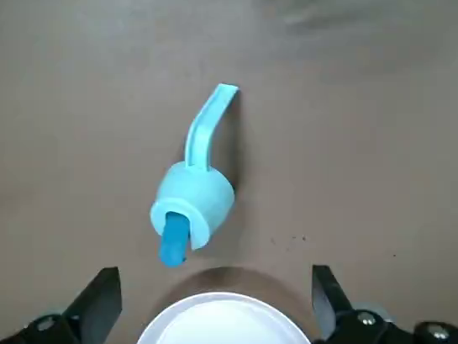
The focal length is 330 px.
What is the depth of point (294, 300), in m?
0.301
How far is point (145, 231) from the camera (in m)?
0.328
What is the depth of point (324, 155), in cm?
30.8
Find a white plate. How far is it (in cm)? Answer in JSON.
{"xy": [207, 324], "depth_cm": 30.6}
